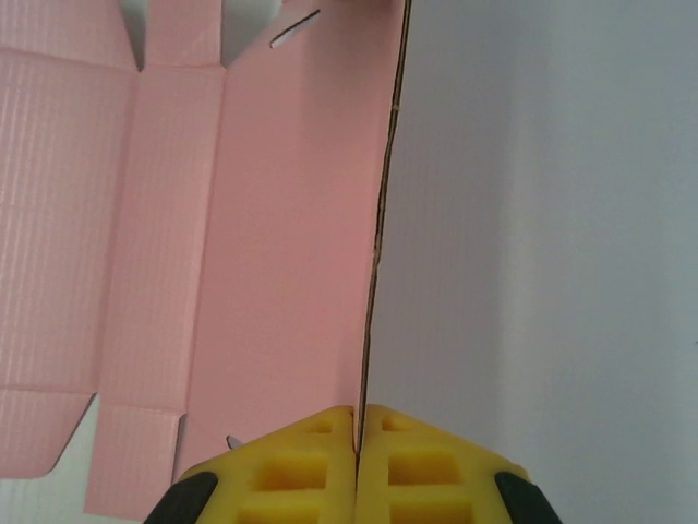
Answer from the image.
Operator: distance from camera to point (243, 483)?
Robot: It's roughly 2.4 inches from the lens.
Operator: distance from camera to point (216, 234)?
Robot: It's roughly 7.4 inches from the lens.
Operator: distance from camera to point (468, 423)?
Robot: It's roughly 8.3 inches from the lens.
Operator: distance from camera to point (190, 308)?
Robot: It's roughly 7.3 inches from the lens.
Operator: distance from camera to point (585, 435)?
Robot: It's roughly 8.8 inches from the lens.
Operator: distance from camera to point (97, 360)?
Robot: It's roughly 7.0 inches from the lens.
